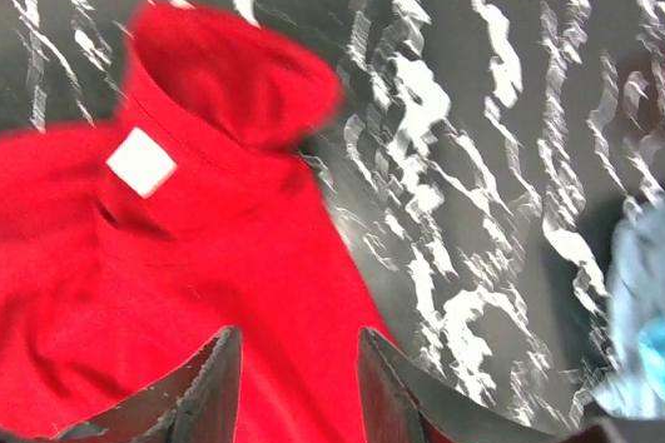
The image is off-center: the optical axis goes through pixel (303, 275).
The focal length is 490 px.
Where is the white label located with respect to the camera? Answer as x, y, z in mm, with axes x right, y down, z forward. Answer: [-86, -59, 258]
